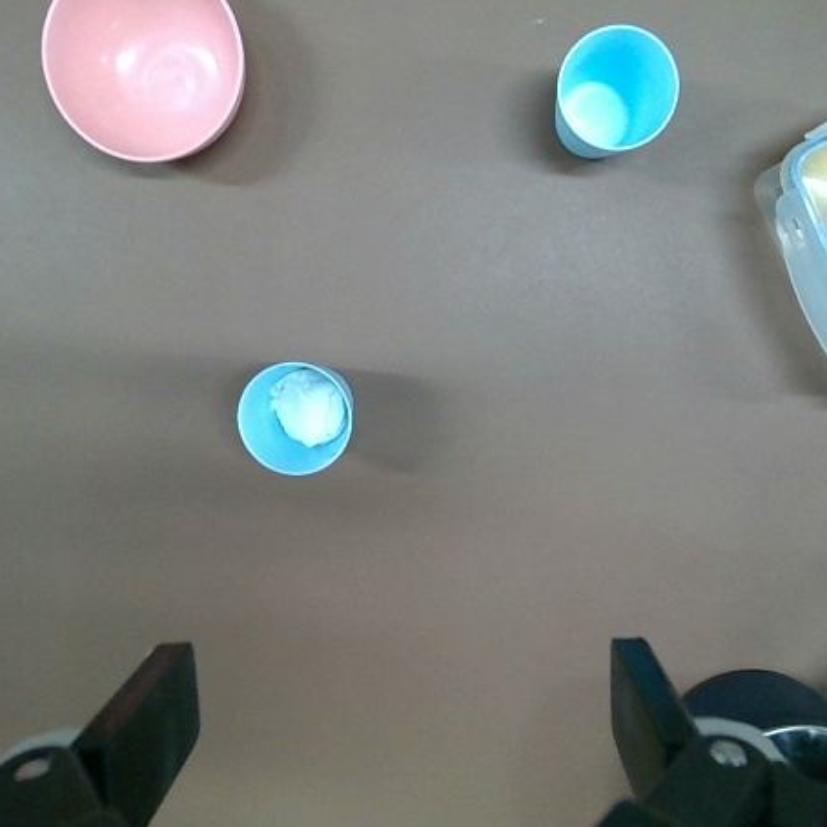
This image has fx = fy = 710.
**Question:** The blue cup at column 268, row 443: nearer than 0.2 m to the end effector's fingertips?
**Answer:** No.

